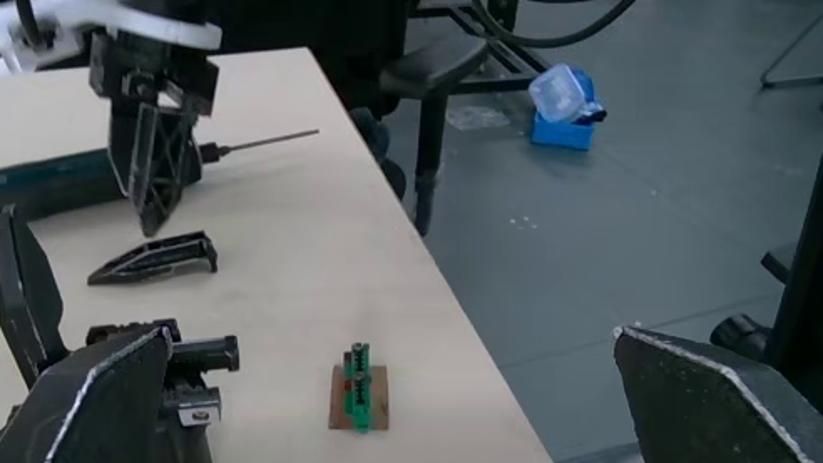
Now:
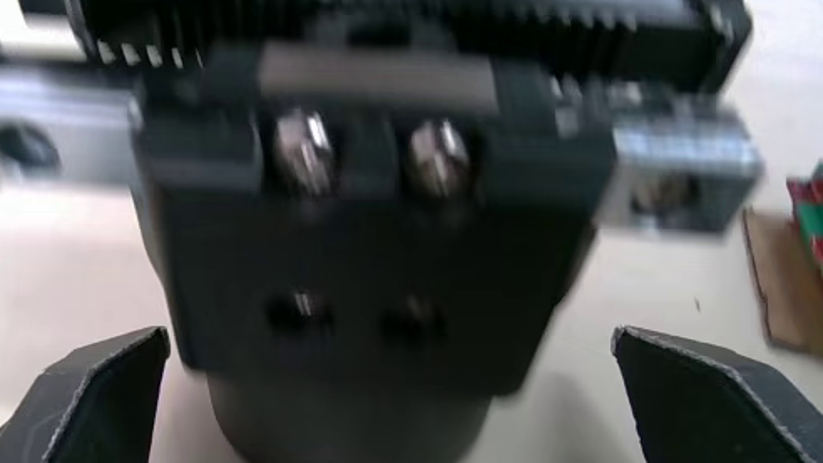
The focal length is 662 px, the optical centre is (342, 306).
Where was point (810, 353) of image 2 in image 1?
[341, 428]
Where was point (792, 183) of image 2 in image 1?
[348, 351]
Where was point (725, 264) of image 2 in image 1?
[318, 395]
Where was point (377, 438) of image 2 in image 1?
out of view
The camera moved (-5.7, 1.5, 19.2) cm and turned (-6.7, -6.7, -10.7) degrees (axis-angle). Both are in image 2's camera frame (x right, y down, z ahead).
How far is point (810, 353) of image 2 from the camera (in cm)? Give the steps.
Match in image 1: (341, 428)
Lens distortion: too large to triangulate
Estimated depth ~ 11.8 cm
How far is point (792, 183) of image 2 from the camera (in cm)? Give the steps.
Match in image 1: (348, 351)
Lens distortion: small
With the camera's turn undone = (348, 351) rotated by (6.7, 6.7, 10.7) degrees = (424, 281)
Disparity in x = 424 - 792 = -368 px
Pixels from centre = 424 - 342 = 82 px
Depth = (focal length * move right - pixels from centre * move ahead) / disparity = (662 * (-5.7) - 82 * 19.2) / (-368) = (-3773.4 - 1574.4) / (-368) = -5347.8 / (-368) = 14.5 cm
